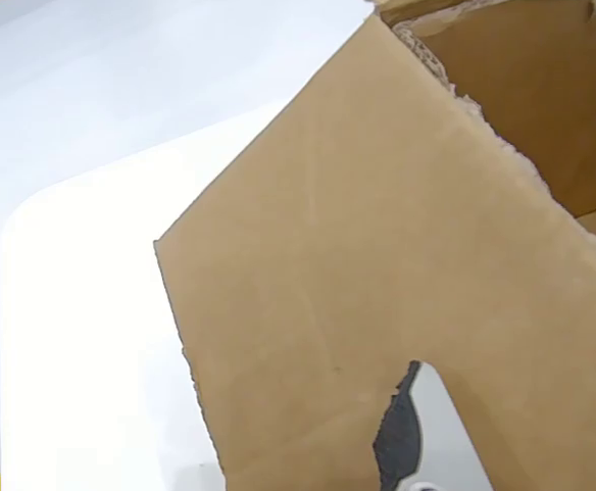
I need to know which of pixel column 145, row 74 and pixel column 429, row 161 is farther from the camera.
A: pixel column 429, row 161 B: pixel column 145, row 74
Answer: B: pixel column 145, row 74
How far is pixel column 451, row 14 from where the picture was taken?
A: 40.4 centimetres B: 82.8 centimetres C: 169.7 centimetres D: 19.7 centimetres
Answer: D: 19.7 centimetres
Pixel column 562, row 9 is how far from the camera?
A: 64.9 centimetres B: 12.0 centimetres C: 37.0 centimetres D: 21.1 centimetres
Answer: D: 21.1 centimetres
